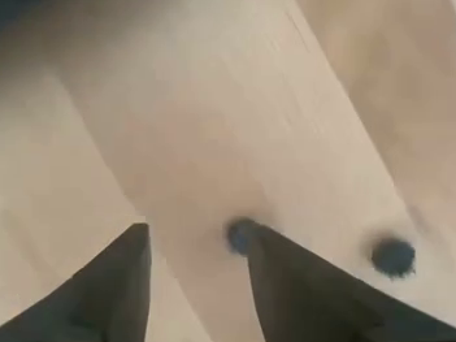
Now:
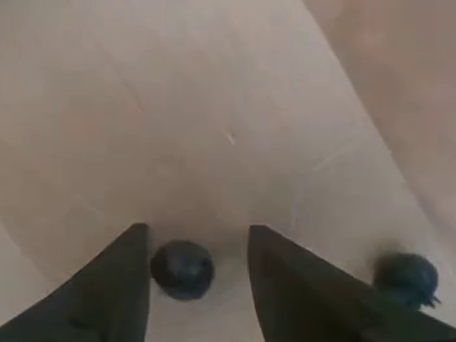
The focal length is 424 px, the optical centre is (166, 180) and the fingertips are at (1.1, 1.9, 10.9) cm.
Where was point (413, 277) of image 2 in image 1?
[398, 255]
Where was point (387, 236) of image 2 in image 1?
[384, 227]
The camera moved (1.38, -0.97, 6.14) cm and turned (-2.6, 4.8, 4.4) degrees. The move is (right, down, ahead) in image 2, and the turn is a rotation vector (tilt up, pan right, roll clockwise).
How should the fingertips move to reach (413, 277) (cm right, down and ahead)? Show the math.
Same point in image 1: (398, 255)
Lens distortion: small
With the camera's turn undone = (398, 255) rotated by (2.6, -4.8, -4.4) degrees = (357, 217)
Parallax in y = 217 - 277 = -60 px
Pixels from centre = 217 - 180 = 37 px
Depth = (focal length · move down - pixels from centre · move ahead) / parallax = (424 · (-0.97) - 37 · 6.14) / (-60) = (-411.28 - 227.18) / (-60) = -638.46 / (-60) = 10.6 cm
Right of the camera = (x - centre x) · depth / focal length = (413 - 166) · 10.6 / 424 = 6.2 cm
Down from the camera = (y - centre y) · depth / focal length = (277 - 180) · 10.6 / 424 = 2.4 cm
From the fingertips = (right, down, depth) - fingertips = (6.2, 2.4, 10.6) - (1.1, 1.9, 10.9) = (5.1, 0.5, -0.3) cm
Between the fingers? no
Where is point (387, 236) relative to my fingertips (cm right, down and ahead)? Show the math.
Same point in image 1: (384, 227)
Lens distortion: small
With the camera's turn undone = (384, 227) rotated by (2.6, -4.8, -4.4) degrees = (342, 191)
Parallax in x = 342 - 387 = -45 px
Pixels from centre = 342 - 166 = 176 px
Depth = (focal length · move right - pixels from centre · move ahead) / parallax = (424 · 1.38 - 176 · 6.14) / (-45) = (585.12 - 1080.64) / (-45) = -495.52 / (-45) = 11.0 cm
Right of the camera = (x - centre x) · depth / focal length = (387 - 166) · 11.0 / 424 = 5.7 cm
Down from the camera = (y - centre y) · depth / focal length = (236 - 180) · 11.0 / 424 = 1.5 cm
From the fingertips = (right, down, depth) - fingertips = (5.7, 1.5, 11.0) - (1.1, 1.9, 10.9) = (4.6, -0.4, 0.1) cm
Between the fingers? maybe
